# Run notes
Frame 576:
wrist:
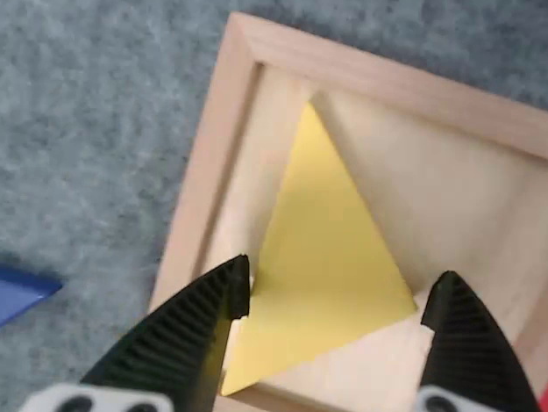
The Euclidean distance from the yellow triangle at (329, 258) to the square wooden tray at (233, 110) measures 2 inches.
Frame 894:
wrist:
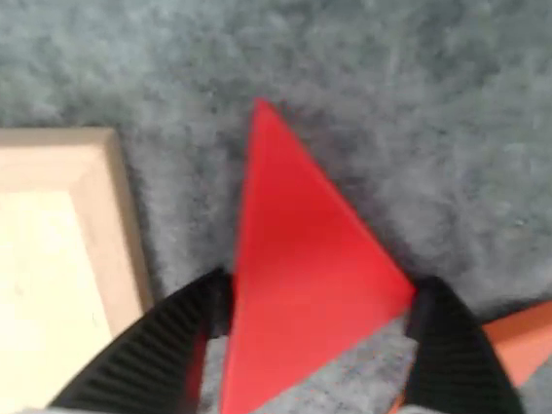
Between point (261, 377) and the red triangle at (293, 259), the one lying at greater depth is point (261, 377).
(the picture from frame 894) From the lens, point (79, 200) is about 4 inches away.
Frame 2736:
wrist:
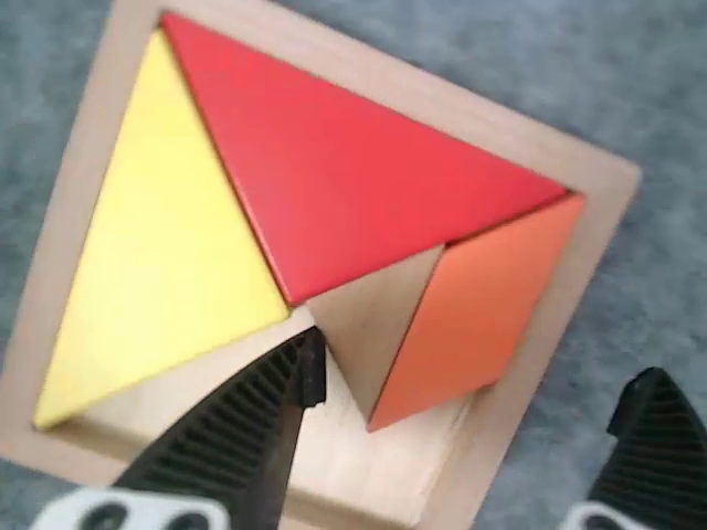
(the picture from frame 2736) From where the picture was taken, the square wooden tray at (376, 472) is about 5 inches away.
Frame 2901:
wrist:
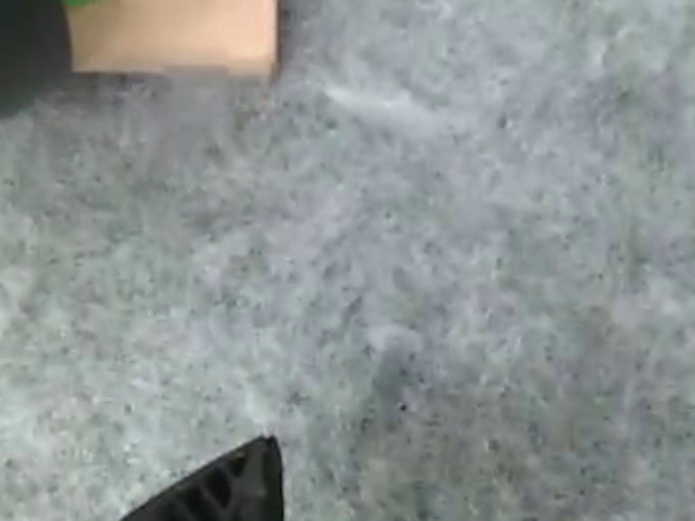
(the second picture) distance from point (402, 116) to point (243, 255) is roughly 2 inches
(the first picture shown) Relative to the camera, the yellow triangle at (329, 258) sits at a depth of 5 inches.
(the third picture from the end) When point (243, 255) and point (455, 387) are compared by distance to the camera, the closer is point (455, 387).
